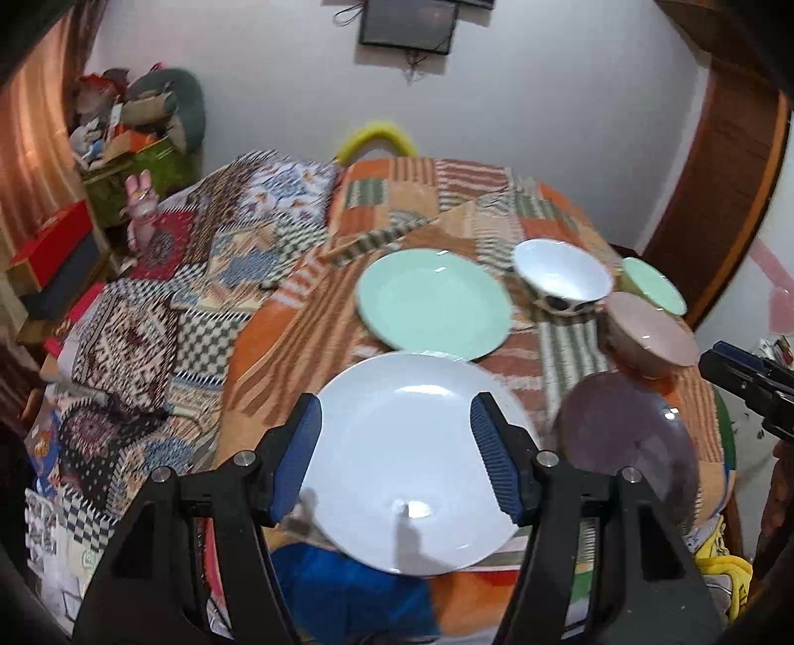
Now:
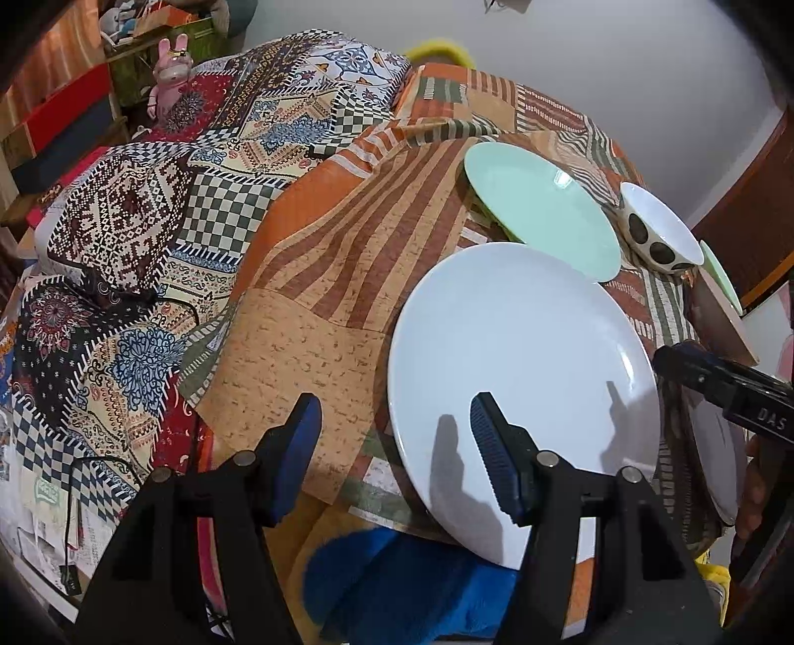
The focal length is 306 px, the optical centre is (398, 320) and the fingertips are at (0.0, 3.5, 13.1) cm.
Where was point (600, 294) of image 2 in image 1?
[468, 373]
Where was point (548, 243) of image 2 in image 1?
[426, 339]
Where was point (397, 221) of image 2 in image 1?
[311, 352]
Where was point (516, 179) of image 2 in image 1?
[408, 285]
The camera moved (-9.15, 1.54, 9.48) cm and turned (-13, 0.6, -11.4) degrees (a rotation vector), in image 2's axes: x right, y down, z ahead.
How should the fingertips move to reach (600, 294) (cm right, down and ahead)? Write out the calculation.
In image 1: (468, 373)
Lens distortion: too large to triangulate
Depth ≈ 18.8 cm
Right of the camera ≈ 14.8 cm
Down from the camera ≈ -1.9 cm
From the fingertips = (right, down, depth) − fingertips = (14.8, -1.9, 18.8) − (0.0, 3.5, 13.1) = (14.8, -5.4, 5.7) cm
Is that point where the fingertips would close? no
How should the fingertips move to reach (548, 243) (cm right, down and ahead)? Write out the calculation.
In image 1: (426, 339)
Lens distortion: too large to triangulate
Depth ≈ 22.6 cm
Right of the camera ≈ 12.5 cm
Down from the camera ≈ -6.4 cm
From the fingertips = (right, down, depth) − fingertips = (12.5, -6.4, 22.6) − (0.0, 3.5, 13.1) = (12.5, -9.9, 9.5) cm
Is that point where the fingertips would close? no
